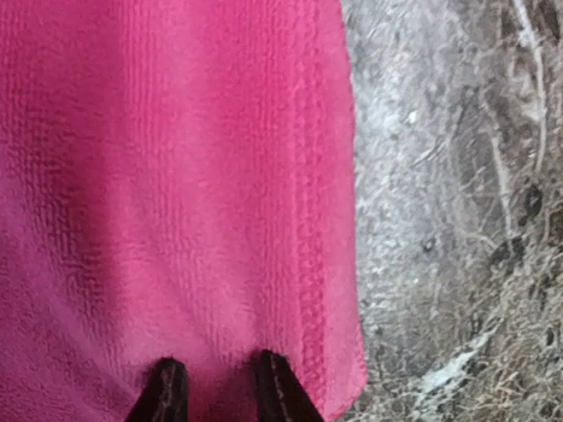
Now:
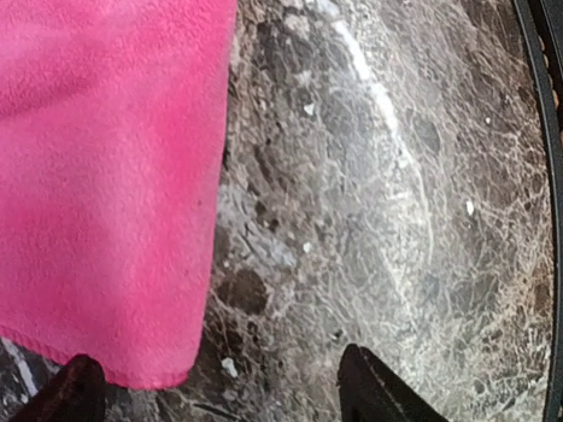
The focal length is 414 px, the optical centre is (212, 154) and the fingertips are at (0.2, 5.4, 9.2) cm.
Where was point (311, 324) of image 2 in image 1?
[402, 225]
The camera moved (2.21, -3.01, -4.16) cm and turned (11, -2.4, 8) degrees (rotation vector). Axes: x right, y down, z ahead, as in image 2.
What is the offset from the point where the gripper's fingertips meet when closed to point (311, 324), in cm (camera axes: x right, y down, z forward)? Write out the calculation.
In image 1: (402, 225)
Lens distortion: significant, but it mostly cancels in the depth
With the camera's turn undone = (402, 225) rotated by (-11, 2.4, -8) degrees = (448, 282)
Shift in x = 448 - 311 = 137 px
Pixels from centre = 448 - 212 = 236 px
Depth = (focal length * move right - pixels from centre * move ahead) / shift = (414 * 2.21 - 236 * (-4.16)) / 137 = (914.94 - (-981.76)) / 137 = 1896.7 / 137 = 13.8 cm
Right of the camera ~ 3.6 cm
Down from the camera ~ 6.2 cm
Offset = (right, down, depth) - fingertips = (3.6, 6.2, 13.8) - (0.2, 5.4, 9.2) = (3.4, 0.8, 4.6) cm
Between the fingers? no
